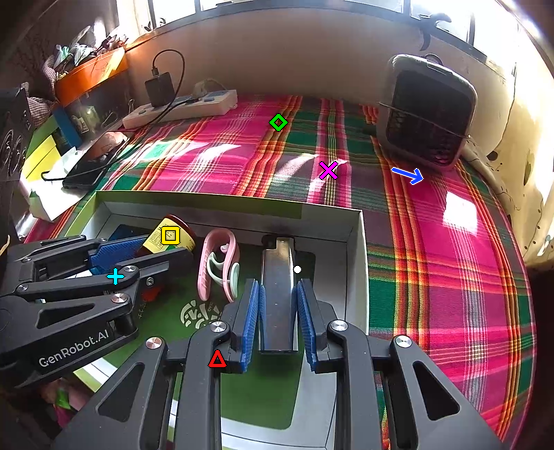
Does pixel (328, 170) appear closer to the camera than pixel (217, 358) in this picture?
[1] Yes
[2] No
[2]

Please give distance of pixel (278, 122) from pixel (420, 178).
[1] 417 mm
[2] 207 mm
[2]

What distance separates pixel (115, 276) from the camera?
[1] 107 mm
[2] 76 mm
[2]

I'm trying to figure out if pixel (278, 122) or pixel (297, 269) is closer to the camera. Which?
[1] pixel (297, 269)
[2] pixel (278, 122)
[1]

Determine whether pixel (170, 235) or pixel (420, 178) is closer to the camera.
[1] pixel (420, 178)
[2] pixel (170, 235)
[2]

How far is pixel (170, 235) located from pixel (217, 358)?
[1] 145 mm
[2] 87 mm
[2]

